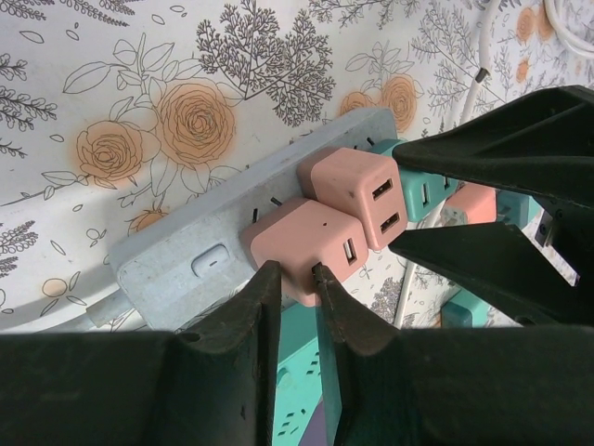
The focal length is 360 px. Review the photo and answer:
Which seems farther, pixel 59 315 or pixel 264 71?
pixel 264 71

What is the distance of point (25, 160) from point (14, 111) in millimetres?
18

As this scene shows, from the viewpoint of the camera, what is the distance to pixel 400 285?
0.317m

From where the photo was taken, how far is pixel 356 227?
15.8 centimetres

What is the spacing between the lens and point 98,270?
0.170 meters

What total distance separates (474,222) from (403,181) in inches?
6.72

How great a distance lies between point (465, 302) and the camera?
36.3 cm

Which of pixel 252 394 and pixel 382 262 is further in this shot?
pixel 382 262

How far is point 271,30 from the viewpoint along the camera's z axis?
0.613 feet

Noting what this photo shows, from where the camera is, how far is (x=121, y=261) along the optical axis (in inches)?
6.09

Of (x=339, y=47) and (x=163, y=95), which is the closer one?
(x=163, y=95)

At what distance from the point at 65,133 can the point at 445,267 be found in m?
0.186

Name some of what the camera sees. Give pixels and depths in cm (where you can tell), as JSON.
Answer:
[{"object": "two-port pink plug", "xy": [348, 186], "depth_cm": 15.7}, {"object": "single-port pink plug", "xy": [302, 246], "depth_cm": 15.2}, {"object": "white cable", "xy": [472, 94]}, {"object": "grey power strip", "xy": [176, 255], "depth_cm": 16.1}]

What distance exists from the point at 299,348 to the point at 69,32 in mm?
183

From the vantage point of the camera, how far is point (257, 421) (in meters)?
0.080

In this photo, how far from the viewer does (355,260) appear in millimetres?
162

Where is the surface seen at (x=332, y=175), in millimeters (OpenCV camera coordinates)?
(18, -22, 164)

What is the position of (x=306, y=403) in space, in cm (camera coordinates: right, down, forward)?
(0.9, 11.6, 23.4)
